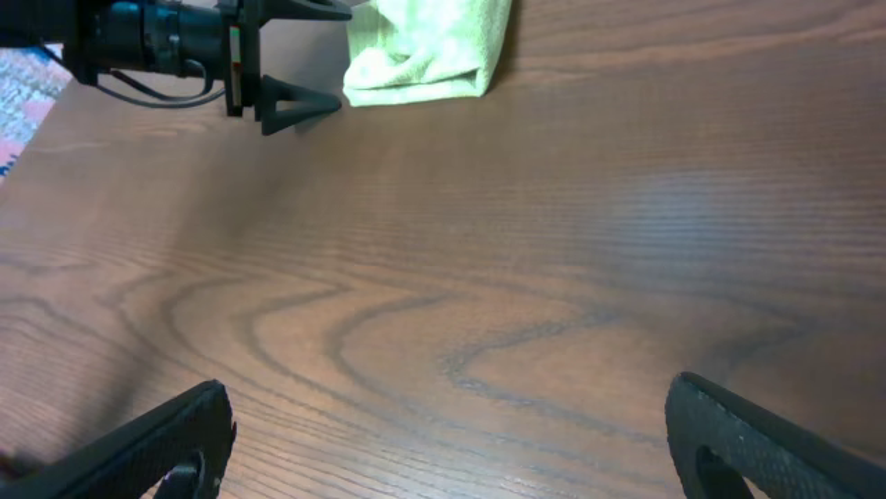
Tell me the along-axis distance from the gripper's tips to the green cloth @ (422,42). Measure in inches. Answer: 13.3 inches
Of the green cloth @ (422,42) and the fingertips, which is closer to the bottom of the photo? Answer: The fingertips
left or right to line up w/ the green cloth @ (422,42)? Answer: Left
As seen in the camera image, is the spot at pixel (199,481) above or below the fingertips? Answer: Below
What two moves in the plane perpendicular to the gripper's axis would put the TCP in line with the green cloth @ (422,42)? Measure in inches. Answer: 0.6 inches left and 2.8 inches up
